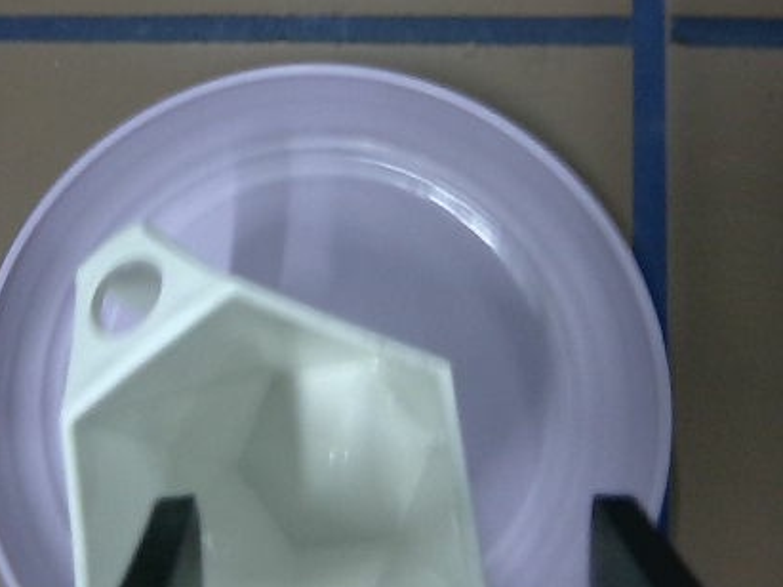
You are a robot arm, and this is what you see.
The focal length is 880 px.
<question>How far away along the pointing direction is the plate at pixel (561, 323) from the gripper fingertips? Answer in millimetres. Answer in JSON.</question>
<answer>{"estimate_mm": 98}</answer>
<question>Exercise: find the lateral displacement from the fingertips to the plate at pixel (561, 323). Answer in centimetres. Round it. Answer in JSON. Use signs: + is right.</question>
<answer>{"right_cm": 5}</answer>
